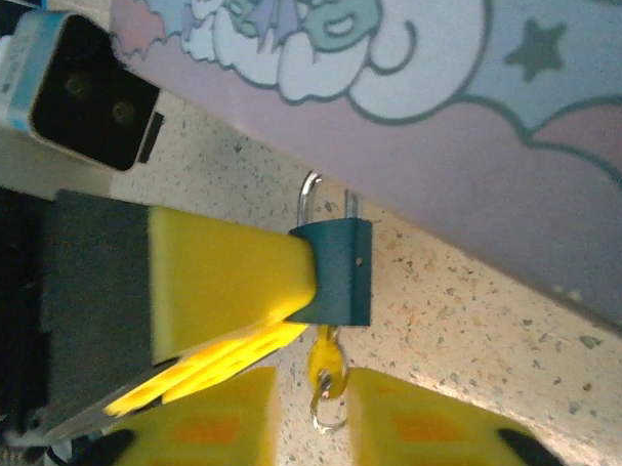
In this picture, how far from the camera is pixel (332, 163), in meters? 0.07 m
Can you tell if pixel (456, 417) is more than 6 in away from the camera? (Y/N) N
